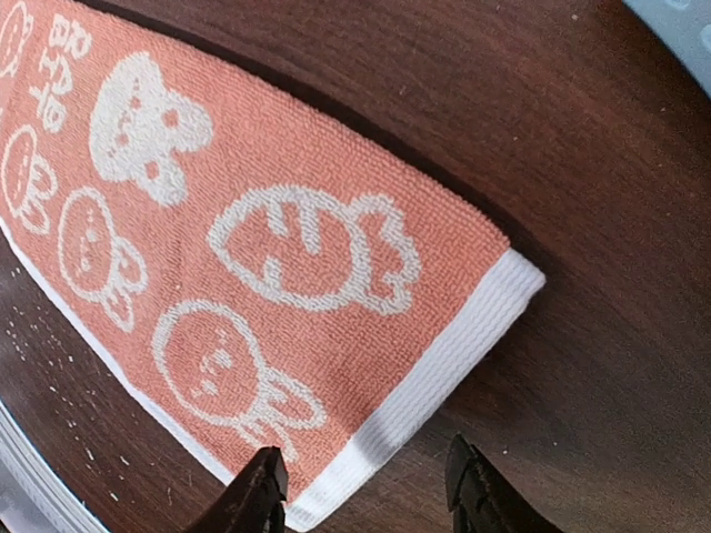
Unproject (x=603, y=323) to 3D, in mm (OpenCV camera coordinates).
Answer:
(71, 17, 93)

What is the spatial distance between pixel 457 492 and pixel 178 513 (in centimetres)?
16.2

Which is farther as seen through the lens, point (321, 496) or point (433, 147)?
point (321, 496)

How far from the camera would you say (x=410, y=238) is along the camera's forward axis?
98 millimetres

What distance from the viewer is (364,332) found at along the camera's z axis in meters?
0.106

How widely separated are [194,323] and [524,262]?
107 millimetres

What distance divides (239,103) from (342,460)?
0.391 feet

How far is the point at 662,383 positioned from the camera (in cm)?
9.0

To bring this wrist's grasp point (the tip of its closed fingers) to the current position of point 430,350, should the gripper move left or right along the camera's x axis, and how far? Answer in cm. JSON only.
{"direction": "right", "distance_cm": 1.8}

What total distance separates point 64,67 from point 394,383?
198 millimetres

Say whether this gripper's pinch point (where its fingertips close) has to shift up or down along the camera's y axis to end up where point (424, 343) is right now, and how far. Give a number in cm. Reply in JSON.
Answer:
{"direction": "up", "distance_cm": 3.3}

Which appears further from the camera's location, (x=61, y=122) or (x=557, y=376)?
(x=61, y=122)

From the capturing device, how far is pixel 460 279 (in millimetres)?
97

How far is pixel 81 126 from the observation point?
0.410ft

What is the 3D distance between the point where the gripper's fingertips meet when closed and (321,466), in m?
0.033

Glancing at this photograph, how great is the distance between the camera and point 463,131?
9.5 cm

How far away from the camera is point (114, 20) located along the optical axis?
0.367 ft

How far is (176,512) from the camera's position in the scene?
0.518 feet

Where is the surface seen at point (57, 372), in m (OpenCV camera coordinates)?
(-0.178, 0.063, 0.164)

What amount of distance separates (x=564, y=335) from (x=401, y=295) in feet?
0.163

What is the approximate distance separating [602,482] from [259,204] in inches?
5.95

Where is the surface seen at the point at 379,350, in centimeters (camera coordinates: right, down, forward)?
(0.5, 2.4, 10.5)

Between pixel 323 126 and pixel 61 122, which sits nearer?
pixel 323 126

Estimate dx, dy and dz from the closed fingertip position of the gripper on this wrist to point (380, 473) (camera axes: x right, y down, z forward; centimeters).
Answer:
(0.5, 2.0, 2.8)

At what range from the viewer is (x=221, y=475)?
5.19 inches
